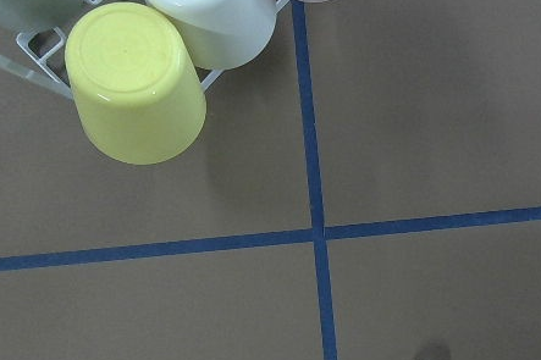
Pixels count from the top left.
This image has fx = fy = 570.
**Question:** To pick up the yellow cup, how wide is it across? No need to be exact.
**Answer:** 6 centimeters.

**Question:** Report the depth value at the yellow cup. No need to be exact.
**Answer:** 28 centimeters.

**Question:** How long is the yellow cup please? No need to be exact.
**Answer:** 9 centimeters.

